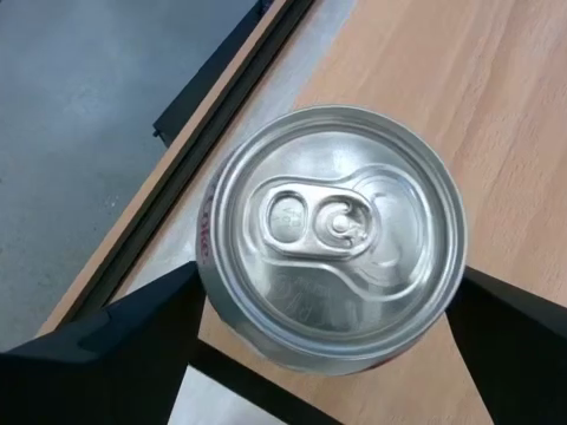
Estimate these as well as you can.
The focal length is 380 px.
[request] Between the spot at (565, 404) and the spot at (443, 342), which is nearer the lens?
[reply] The spot at (565, 404).
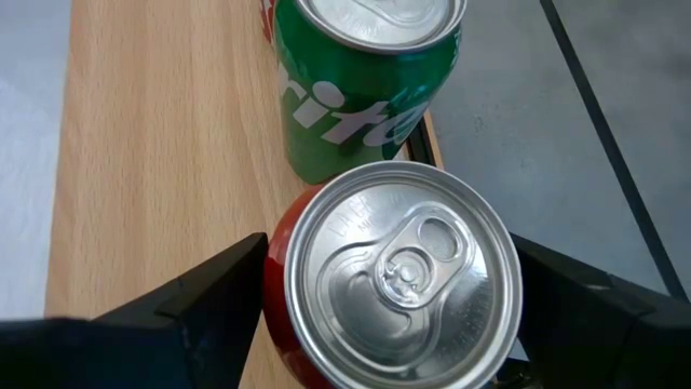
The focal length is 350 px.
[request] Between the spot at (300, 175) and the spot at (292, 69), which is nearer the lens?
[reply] The spot at (292, 69).
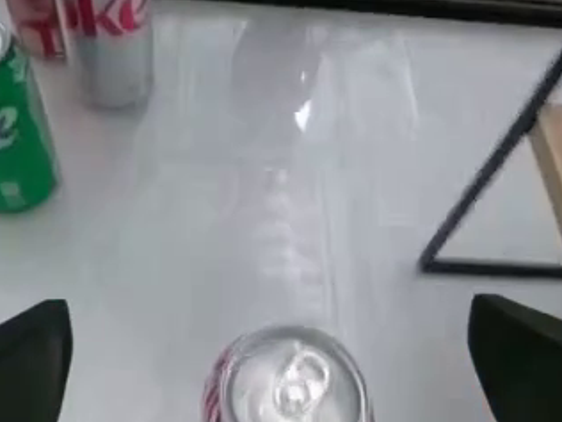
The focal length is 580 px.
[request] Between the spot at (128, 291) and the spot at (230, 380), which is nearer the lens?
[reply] The spot at (230, 380).
